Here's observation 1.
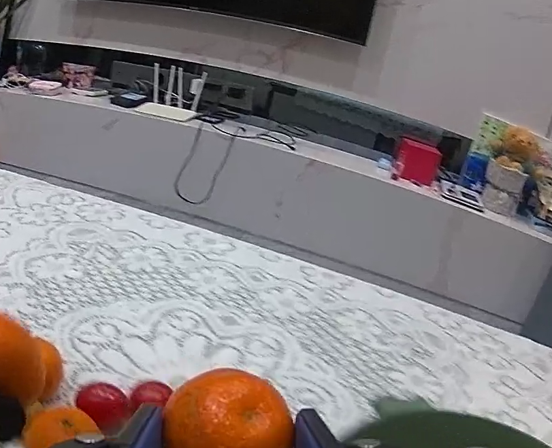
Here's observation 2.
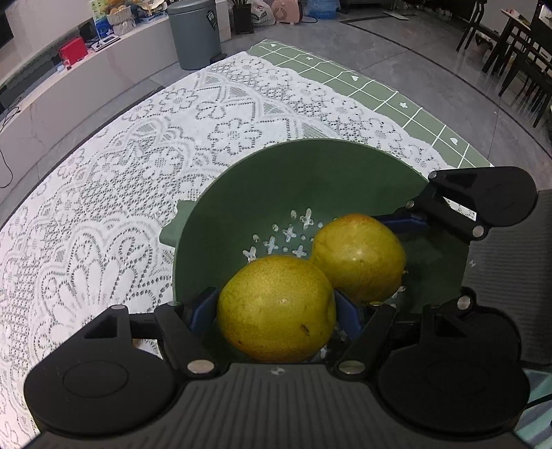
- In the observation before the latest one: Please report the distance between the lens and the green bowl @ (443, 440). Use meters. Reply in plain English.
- It's roughly 0.25 m from the lens.
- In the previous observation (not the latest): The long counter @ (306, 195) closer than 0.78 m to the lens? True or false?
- false
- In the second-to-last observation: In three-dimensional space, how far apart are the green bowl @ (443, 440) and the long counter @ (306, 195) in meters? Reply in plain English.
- About 1.39 m, straight-line.
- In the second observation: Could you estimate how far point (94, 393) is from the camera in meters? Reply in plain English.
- Its depth is about 0.04 m.
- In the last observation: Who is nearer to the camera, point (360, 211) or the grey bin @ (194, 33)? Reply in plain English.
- It looks like point (360, 211) is nearer.
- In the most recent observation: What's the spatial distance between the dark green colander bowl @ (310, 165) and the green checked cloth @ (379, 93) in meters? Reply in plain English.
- Somewhere around 0.28 m.
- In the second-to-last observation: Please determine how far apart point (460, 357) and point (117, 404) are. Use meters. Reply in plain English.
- I'd say 0.34 m.
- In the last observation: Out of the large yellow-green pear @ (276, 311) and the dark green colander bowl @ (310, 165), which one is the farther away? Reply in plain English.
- The farther one is the dark green colander bowl.
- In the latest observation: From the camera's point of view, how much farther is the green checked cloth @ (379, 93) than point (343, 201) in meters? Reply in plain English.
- The gap is 0.14 m.
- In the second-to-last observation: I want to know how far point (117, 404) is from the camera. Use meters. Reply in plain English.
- Somewhere near 0.28 m.
